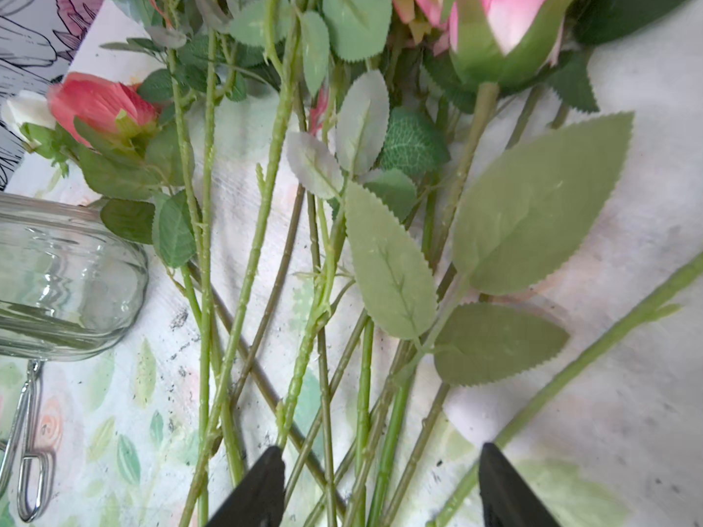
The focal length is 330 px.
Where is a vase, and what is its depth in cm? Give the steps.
Pixel: (33, 283)
Opposite edges: (16, 355), (36, 200)
Size in pixels = sqrt((36 - 16)**2 + (355 - 200)**2) = 156 px
Actual size ~ 9.7 cm
Distance = focal length * actual size / size in pixels = 330 * 9.7 / 156 = 20.5 cm
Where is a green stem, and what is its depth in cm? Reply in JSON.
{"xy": [366, 374], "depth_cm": 16.3}
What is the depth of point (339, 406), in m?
0.17
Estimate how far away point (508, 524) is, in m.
0.07
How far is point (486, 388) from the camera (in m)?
0.15
